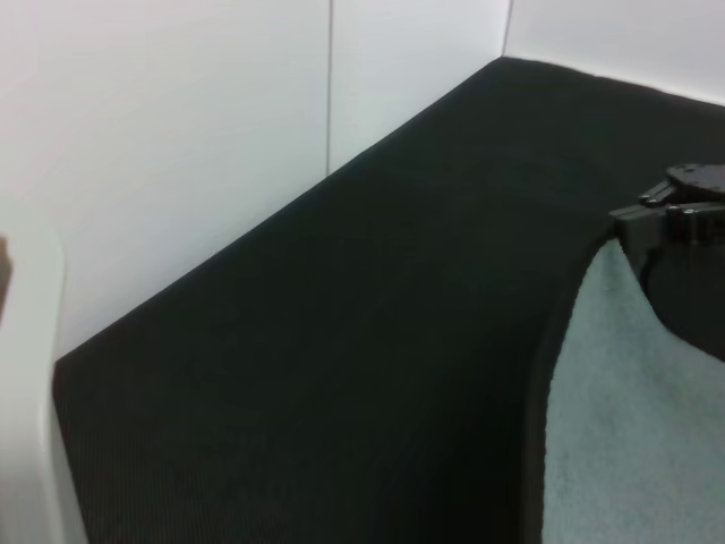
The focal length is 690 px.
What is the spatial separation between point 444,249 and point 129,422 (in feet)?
0.740

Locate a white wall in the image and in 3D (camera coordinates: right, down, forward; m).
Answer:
(228, 149), at (-0.075, -0.075, 0.410)

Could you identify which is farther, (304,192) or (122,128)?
(304,192)

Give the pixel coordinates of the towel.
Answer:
[629,431]

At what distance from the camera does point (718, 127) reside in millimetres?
660

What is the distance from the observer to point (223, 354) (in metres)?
0.353

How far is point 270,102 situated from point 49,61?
165 mm

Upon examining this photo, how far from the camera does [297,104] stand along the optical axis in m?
0.468

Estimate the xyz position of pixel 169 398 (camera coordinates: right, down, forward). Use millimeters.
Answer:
(-87, 58, 325)

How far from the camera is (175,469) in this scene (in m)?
0.292

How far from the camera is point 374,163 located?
1.797ft

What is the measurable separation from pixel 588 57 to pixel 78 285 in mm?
649

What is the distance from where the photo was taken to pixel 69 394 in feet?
1.065

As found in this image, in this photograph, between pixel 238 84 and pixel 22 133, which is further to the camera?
pixel 238 84

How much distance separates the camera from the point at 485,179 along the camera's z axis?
21.20 inches

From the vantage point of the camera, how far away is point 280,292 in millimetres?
399

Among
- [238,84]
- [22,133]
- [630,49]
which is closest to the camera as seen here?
[22,133]

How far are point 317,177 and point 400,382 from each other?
22.6 cm

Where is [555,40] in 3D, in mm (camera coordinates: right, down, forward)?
(229, -268, 794)
